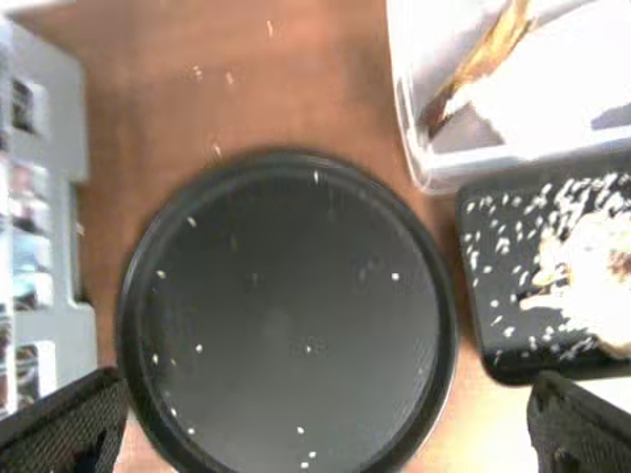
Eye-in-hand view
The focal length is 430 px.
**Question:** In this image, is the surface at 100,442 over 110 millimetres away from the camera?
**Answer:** No

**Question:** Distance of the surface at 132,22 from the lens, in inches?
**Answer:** 21.5 inches

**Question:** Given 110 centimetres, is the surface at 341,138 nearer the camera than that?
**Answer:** Yes

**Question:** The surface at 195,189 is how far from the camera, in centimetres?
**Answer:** 47.5 centimetres

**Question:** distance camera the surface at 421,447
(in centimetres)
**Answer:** 39.0 centimetres

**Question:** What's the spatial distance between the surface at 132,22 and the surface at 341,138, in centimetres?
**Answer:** 32.2 centimetres

